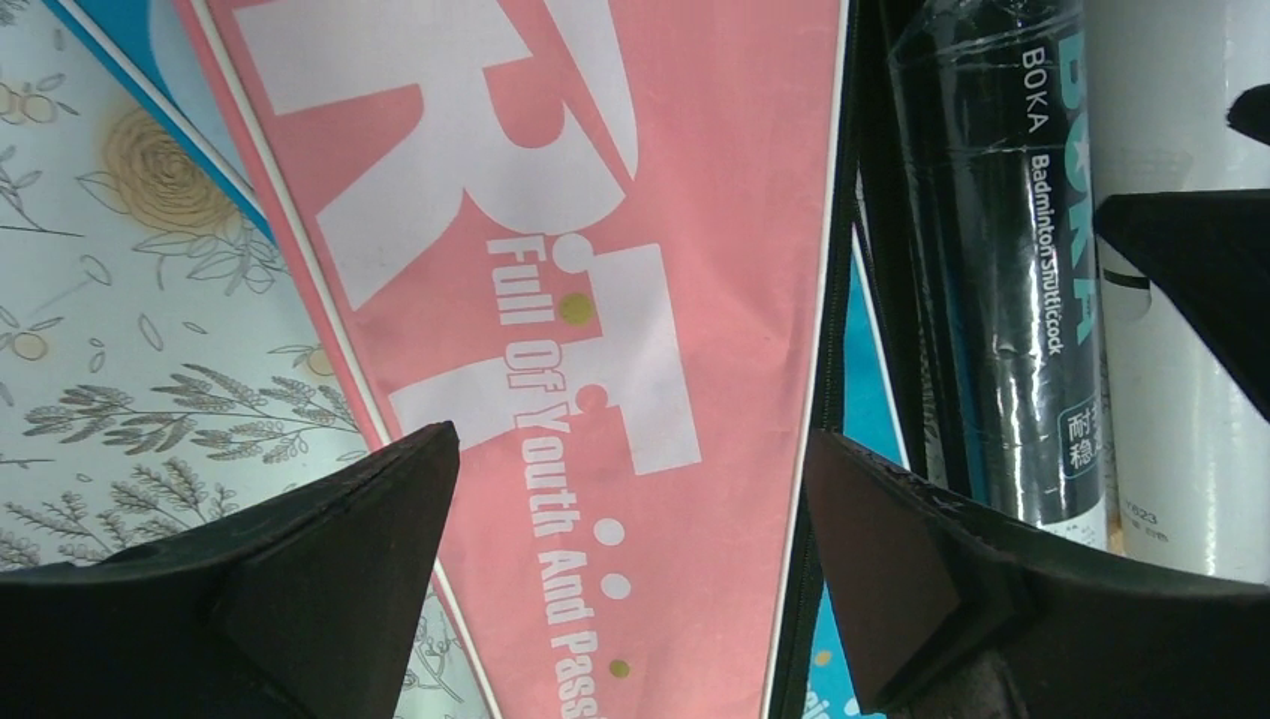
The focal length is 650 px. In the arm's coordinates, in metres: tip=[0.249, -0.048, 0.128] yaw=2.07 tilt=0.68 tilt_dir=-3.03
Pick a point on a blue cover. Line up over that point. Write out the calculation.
Blue cover: at (143, 36)
Going straight down, the gripper lands at: (564, 367)
Error right in the picture ~ -0.117 m
Error up in the picture ~ 0.103 m
Picture right, in the arm's axes = (cos(yaw), sin(yaw)) = (cos(2.07), sin(2.07)) = (-0.479, 0.878)
Picture up, in the arm's axes = (-sin(yaw), cos(yaw)) = (-0.878, -0.479)
Move = error right * picture right + error up * picture up = -0.117 * (-0.479, 0.878) + 0.103 * (-0.878, -0.479) = (-0.034, -0.152) m
Goal = tip + move = (0.249, -0.048) + (-0.034, -0.152) = (0.215, -0.200) m
Length of the move = sqrt((-0.034)**2 + (-0.152)**2) = 0.156 m
Lined up before the move (within 0.02 m)? 0.156 >= 0.02, so no
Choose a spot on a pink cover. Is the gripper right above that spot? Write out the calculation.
Pink cover: at (548, 161)
Going straight down, the gripper lands at: (564, 367)
Error right in the picture ~ -0.004 m
Error up in the picture ~ 0.067 m
Picture right, in the arm's axes = (cos(yaw), sin(yaw)) = (cos(2.07), sin(2.07)) = (-0.479, 0.878)
Picture up, in the arm's axes = (-sin(yaw), cos(yaw)) = (-0.878, -0.479)
Move = error right * picture right + error up * picture up = -0.004 * (-0.479, 0.878) + 0.067 * (-0.878, -0.479) = (-0.057, -0.036) m
Goal = tip + move = (0.249, -0.048) + (-0.057, -0.036) = (0.192, -0.084) m
Length of the move = sqrt((-0.057)**2 + (-0.036)**2) = 0.067 m
Lined up (within 0.02 m)? 0.067 >= 0.02, so no
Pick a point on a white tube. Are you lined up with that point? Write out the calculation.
White tube: at (1174, 51)
Going straight down, the gripper lands at: (564, 367)
Error right in the picture ~ 0.239 m
Error up in the picture ~ 0.112 m
Picture right, in the arm's axes = (cos(yaw), sin(yaw)) = (cos(2.07), sin(2.07)) = (-0.479, 0.878)
Picture up, in the arm's axes = (-sin(yaw), cos(yaw)) = (-0.878, -0.479)
Move = error right * picture right + error up * picture up = 0.239 * (-0.479, 0.878) + 0.112 * (-0.878, -0.479) = (-0.213, 0.156) m
Goal = tip + move = (0.249, -0.048) + (-0.213, 0.156) = (0.036, 0.108) m
Length of the move = sqrt((-0.213)**2 + 0.156**2) = 0.264 m
Lined up (within 0.02 m)? 0.264 >= 0.02, so no
